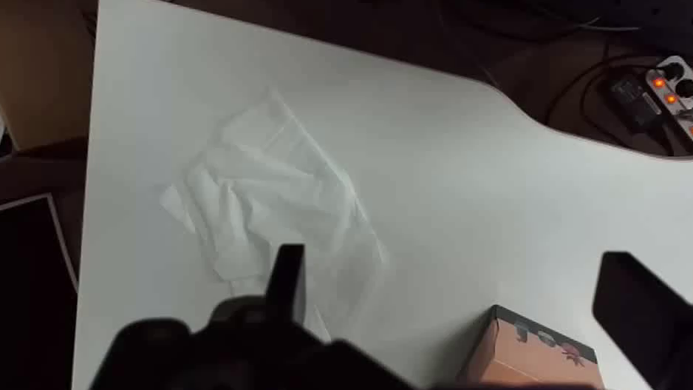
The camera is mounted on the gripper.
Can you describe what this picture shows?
A white tabletop seen from above holds a crumpled white tissue or cloth and part of an orange-brown box, with dark gripper parts in front and cables and a power strip on the floor beyond.
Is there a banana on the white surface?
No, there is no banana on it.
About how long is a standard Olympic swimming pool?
An Olympic swimming pool is 50 metres long.
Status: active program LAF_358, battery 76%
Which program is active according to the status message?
LAF_358
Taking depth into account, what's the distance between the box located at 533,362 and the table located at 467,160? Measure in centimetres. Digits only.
21.3
